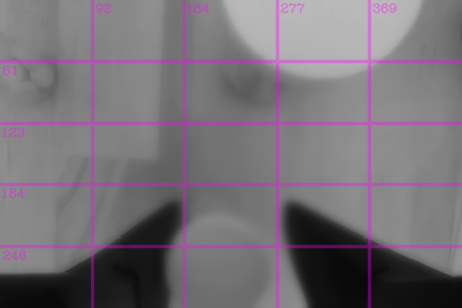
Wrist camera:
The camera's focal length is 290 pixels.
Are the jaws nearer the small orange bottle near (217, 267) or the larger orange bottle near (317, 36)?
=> The answer is the small orange bottle.
